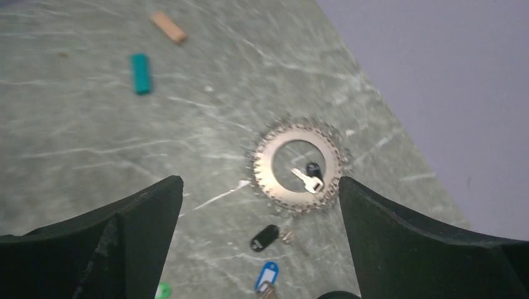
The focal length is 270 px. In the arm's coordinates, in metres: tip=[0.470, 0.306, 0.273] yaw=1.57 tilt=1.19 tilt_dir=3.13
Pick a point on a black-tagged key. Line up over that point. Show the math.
Black-tagged key: pixel (267, 236)
Going straight down, the gripper lands at: (260, 217)
Gap right in the image ≈ 0.010 m
Gap up in the image ≈ -0.027 m
Image right, in the arm's axes = (cos(yaw), sin(yaw)) = (cos(1.57), sin(1.57)) = (0.001, 1.000)
Image up, in the arm's axes = (-sin(yaw), cos(yaw)) = (-1.000, 0.001)
Move = gap right * image right + gap up * image up = 0.010 * (0.001, 1.000) + (-0.027) * (-1.000, 0.001) = (0.027, 0.010) m
Goal = tip + move = (0.470, 0.306) + (0.027, 0.010) = (0.497, 0.316) m
Length of the move = sqrt(0.027^2 + 0.010^2) = 0.029 m
Lined up to begin with (within 0.02 m)? 0.029 >= 0.02, so no
